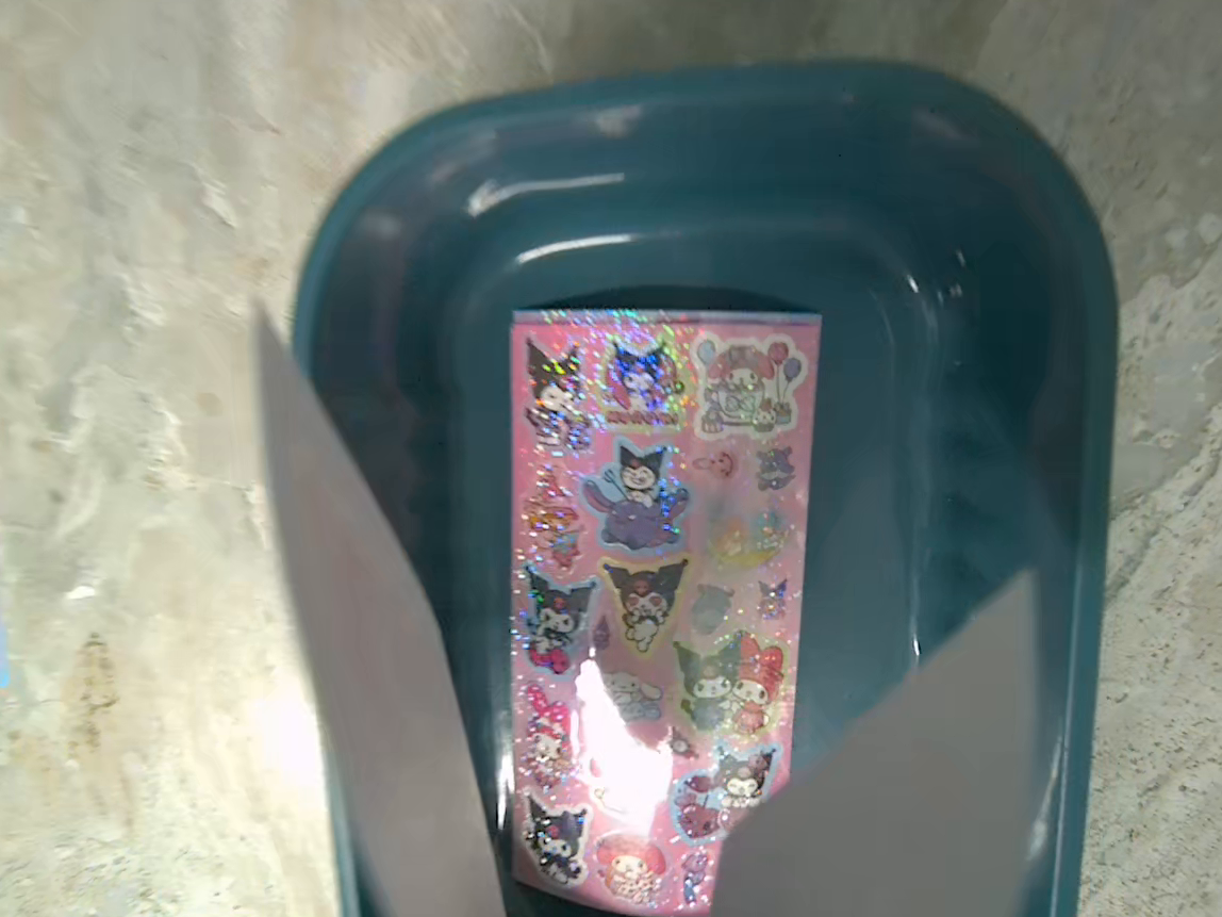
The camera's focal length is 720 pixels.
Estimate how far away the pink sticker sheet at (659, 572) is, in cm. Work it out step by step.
Physical span: about 17.6 cm
Opposite edges: (652, 916), (665, 313)
Apparent span = sqrt((665 - 652)^2 + (916 - 313)^2) = 603 px
Depth = focal length * physical span / apparent span = 720 * 17.6 / 603 = 21.0 cm
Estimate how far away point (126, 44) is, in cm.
22.0
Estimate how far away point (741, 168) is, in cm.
17.8
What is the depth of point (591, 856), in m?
0.233
